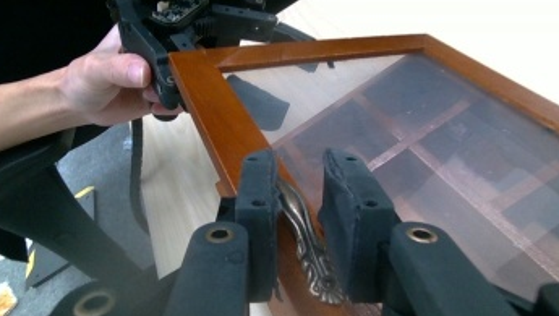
When the small brass handle at <307, 237> and the surface at <46, 133> are compared by distance to the camera, the closer is the small brass handle at <307, 237>.
The depth of the surface at <444, 214> is 14 centimeters.
In the real scene, the small brass handle at <307, 237> and the surface at <123, 10> are separated by 19 centimeters, point to point.
Along the camera's viewing axis, the surface at <336, 279> is 9 centimeters out.
The range from the camera to the surface at <123, 10> is 21 centimeters.
The estimated depth of the surface at <114, 135> from the camera is 176 centimeters.
The estimated depth of the surface at <284, 115> from the camera is 18 centimeters.
The scene depth at the surface at <313, 123> is 18 centimeters.
